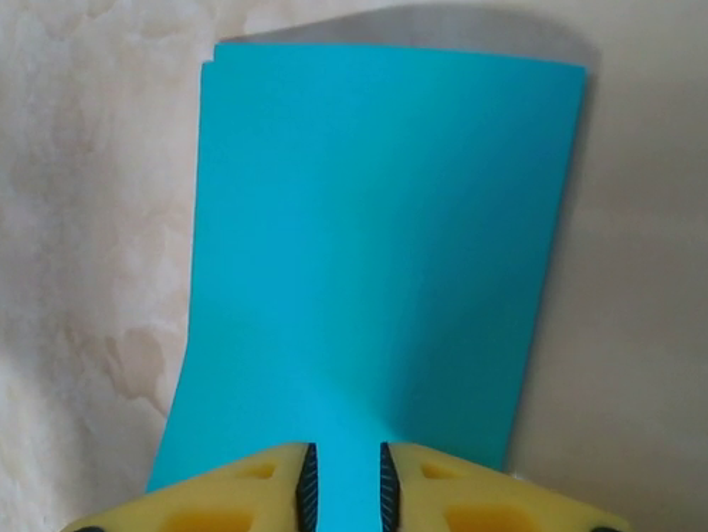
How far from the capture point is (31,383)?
0.252 meters

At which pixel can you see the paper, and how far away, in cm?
(375,239), 10.7 cm

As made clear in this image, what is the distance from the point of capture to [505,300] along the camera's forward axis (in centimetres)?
9.2

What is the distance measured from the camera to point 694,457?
3.10 inches

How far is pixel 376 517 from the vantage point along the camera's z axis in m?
0.115

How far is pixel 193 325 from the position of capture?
15.5 centimetres

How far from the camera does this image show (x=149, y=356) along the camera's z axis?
17.7 cm

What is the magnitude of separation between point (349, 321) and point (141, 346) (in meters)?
0.096

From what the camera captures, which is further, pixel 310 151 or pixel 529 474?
pixel 310 151

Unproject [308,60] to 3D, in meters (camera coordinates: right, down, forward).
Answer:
(-0.010, -0.043, 0.116)

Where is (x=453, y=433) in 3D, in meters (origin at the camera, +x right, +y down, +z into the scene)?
(0.018, 0.030, 0.101)

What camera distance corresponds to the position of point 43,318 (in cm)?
23.5

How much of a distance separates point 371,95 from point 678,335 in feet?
0.213

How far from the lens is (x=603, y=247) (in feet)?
0.275

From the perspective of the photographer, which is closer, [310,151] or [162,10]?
[310,151]

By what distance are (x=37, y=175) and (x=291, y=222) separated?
0.156m

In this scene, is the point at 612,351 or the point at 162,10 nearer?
the point at 612,351
